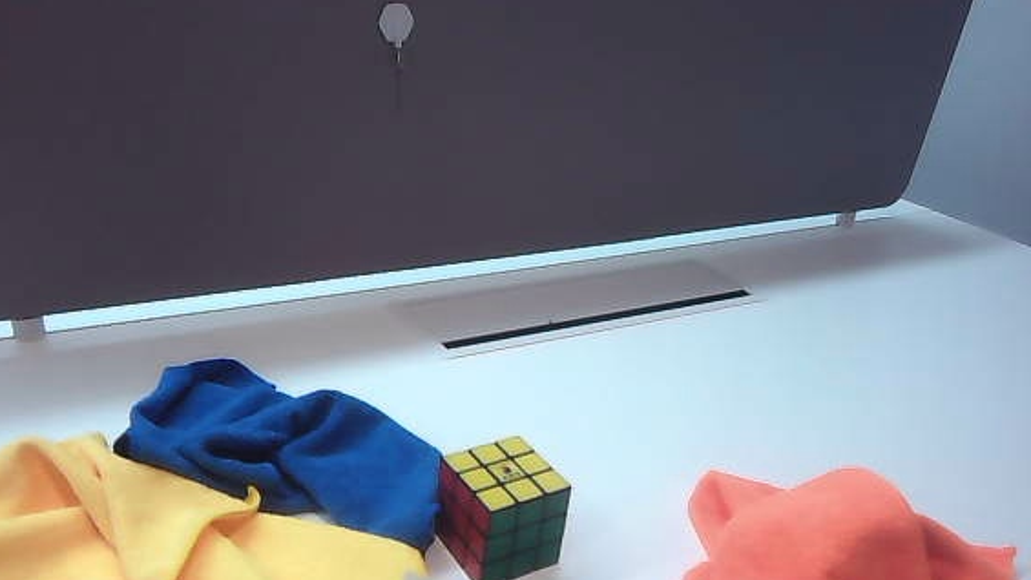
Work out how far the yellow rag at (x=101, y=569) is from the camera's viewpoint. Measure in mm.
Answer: 457
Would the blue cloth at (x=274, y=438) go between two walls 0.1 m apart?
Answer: Yes.
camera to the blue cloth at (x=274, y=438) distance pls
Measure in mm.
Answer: 533
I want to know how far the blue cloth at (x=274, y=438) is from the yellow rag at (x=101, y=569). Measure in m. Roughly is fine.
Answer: 0.13
